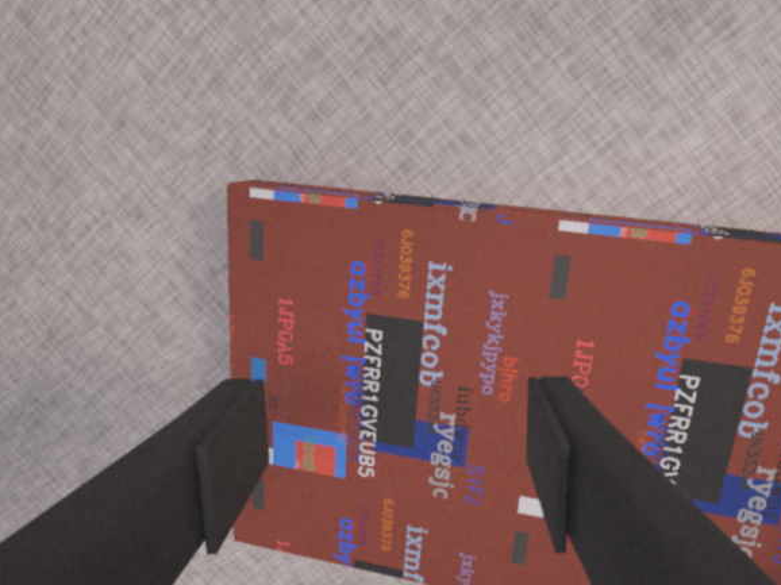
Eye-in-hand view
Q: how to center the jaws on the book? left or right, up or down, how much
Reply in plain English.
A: Depth aside, aligning with the book needs a move of 3.4 centimeters to the right and 1.6 centimeters up.
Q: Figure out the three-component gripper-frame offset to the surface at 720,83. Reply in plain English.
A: Measured from the fingertips in the gripper frame, the surface at 720,83 lies 10.3 centimeters to the right, 8.7 centimeters up and 6.1 centimeters forward.
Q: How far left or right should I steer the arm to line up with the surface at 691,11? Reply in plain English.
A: To line the gripper up with the surface at 691,11, it needs to move 9.2 centimeters to the right.
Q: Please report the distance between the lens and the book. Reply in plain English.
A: The camera is separated from the book by 17.3 centimeters.
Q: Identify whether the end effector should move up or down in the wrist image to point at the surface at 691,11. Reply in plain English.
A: To aim directly at the surface at 691,11, the end effector must shift, in its own camera frame, up.
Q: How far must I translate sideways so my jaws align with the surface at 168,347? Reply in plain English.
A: With respect to the gripper tips, the lateral displacement of the surface at 168,347 is 11.3 centimeters to the left.
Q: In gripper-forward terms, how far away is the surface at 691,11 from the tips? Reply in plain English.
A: Along the gripper's pointing direction, the surface at 691,11 lies ahead of the fingertips by 6.2 centimeters.
